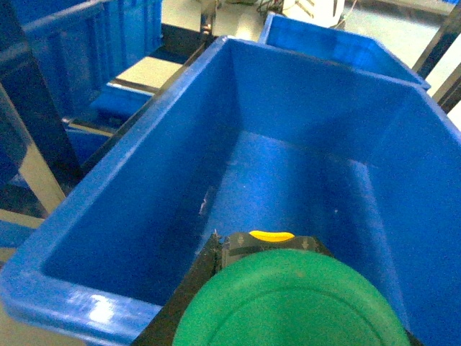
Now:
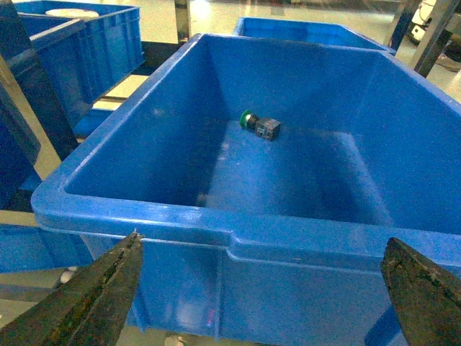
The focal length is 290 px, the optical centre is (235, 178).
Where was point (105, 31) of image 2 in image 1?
[124, 11]
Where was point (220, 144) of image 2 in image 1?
[228, 159]
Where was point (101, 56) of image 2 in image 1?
[117, 39]
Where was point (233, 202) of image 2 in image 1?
[233, 230]
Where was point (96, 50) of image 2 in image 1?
[112, 33]
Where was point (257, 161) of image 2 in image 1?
[264, 184]
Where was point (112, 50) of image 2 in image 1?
[129, 33]
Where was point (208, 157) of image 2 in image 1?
[214, 172]
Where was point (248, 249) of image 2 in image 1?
out of view
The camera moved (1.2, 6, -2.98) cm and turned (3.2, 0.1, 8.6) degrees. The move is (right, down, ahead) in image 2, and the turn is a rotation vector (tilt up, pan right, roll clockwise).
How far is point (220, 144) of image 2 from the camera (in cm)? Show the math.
Match in image 1: (228, 159)
Lens distortion: small
Corrected for the turn = (228, 159) rotated by (-3.2, -0.1, -8.6) degrees = (226, 176)
Disparity in y = 176 - 144 = 32 px
Pixels from centre = 176 - 178 = -2 px
Depth = (focal length * move down - pixels from centre * move ahead) / disparity = (290 * 6 - (-2) * (-2.98)) / 32 = (1740 - 5.96) / 32 = 1734.04 / 32 = 54.2 cm
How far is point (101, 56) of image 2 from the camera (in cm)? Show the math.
Match in image 1: (117, 39)
Lens distortion: small
Corrected for the turn = (117, 39) rotated by (-3.2, -0.1, -8.6) degrees = (101, 77)
Disparity in y = 77 - 56 = 21 px
Pixels from centre = 77 - 178 = -101 px
Depth = (focal length * move down - pixels from centre * move ahead) / disparity = (290 * 6 - (-101) * (-2.98)) / 21 = (1740 - 300.98) / 21 = 1439.02 / 21 = 68.5 cm
